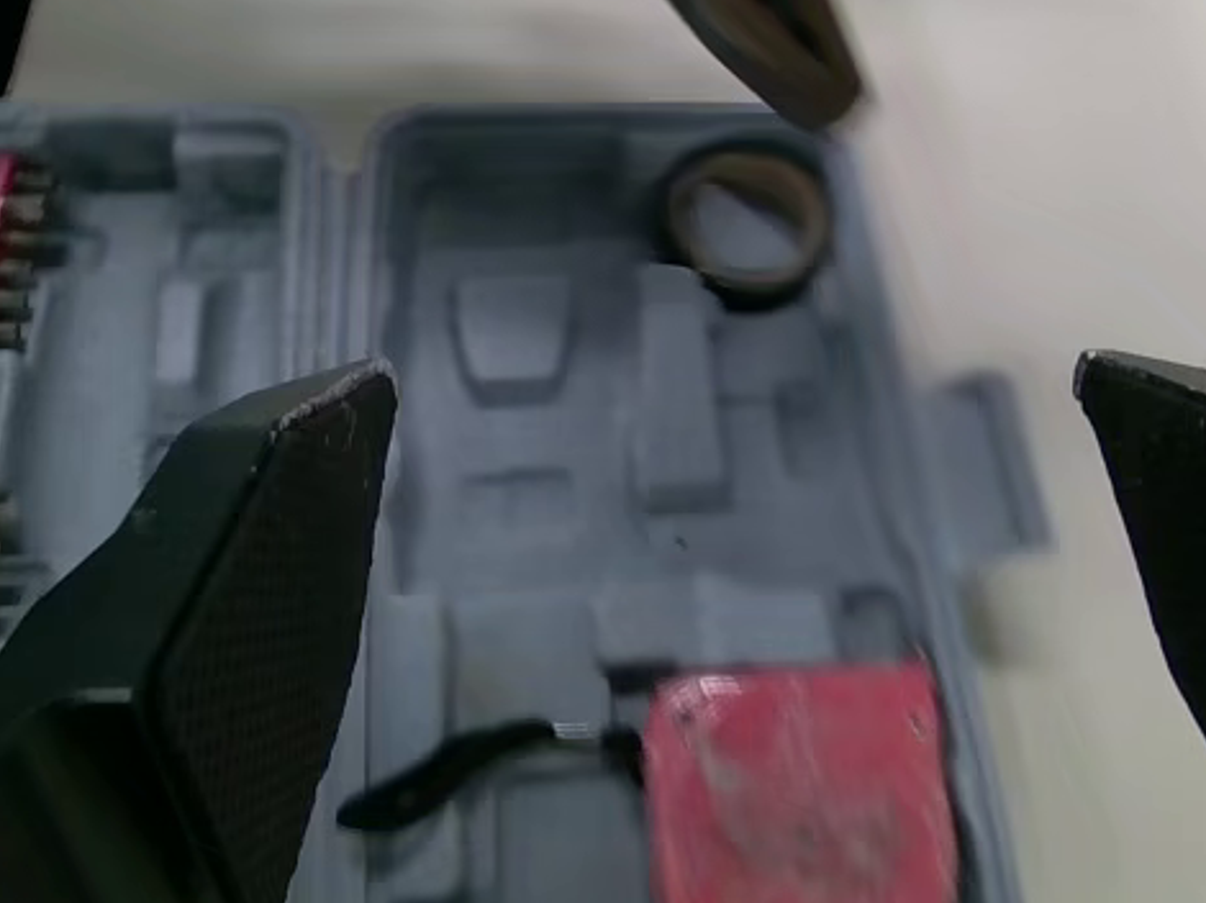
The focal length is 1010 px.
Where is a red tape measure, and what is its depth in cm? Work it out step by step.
Position in the image: (789, 822)
Endpoints: (647, 808), (947, 789)
Span in pixels = sqrt((947 - 647)^2 + (808 - 789)^2) = 301 px
True span ≈ 5.7 cm
Depth = focal length * true span / span in pixels = 1010 * 5.7 / 301 = 19.1 cm
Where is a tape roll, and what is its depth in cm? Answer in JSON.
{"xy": [753, 216], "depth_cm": 24.8}
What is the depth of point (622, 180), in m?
0.249
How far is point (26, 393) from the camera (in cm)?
20.9
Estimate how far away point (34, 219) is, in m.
0.224
